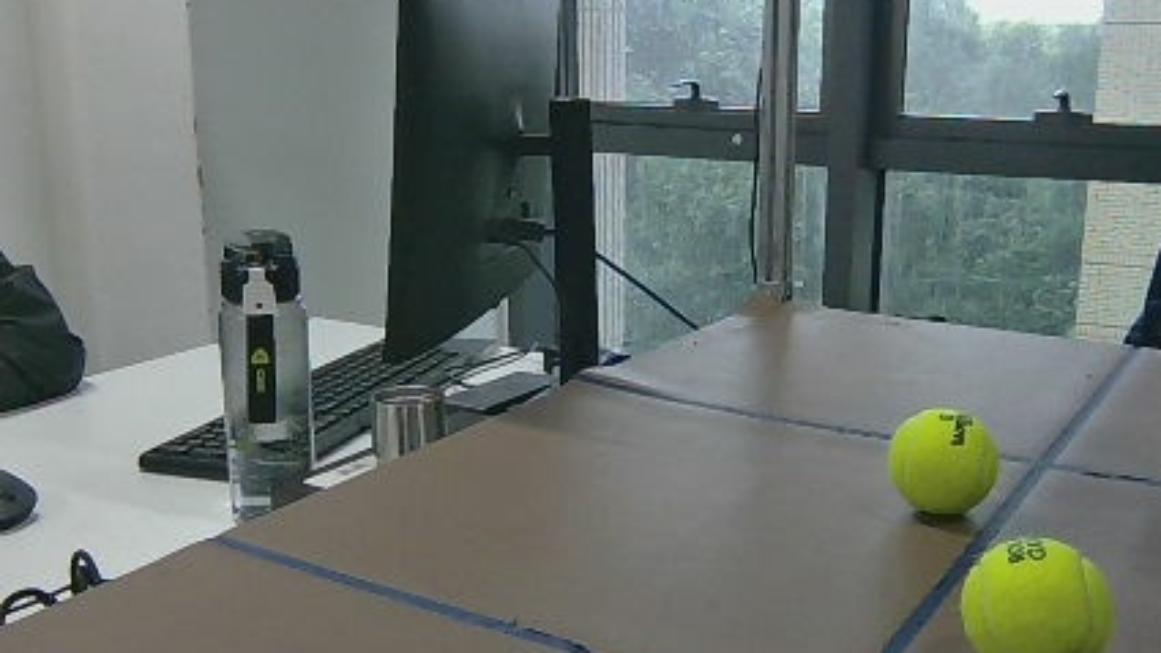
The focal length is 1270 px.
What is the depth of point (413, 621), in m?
0.654
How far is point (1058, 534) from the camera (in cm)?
77.8
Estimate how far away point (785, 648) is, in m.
0.629
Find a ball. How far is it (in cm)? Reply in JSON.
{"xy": [1033, 602], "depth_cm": 57.7}
